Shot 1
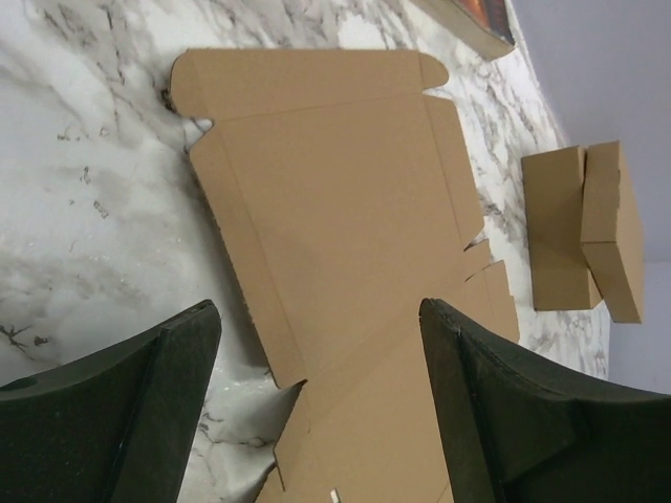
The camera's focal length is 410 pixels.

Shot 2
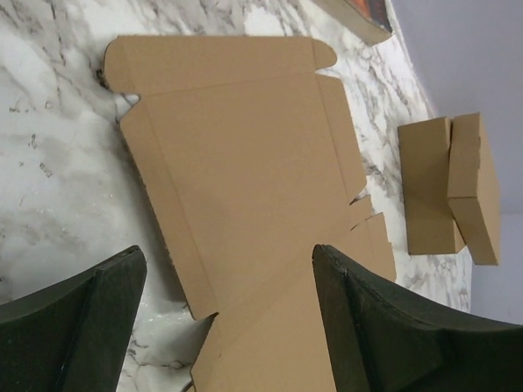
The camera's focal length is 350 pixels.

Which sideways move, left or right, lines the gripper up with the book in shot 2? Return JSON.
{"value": "right"}
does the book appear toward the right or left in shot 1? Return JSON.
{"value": "right"}
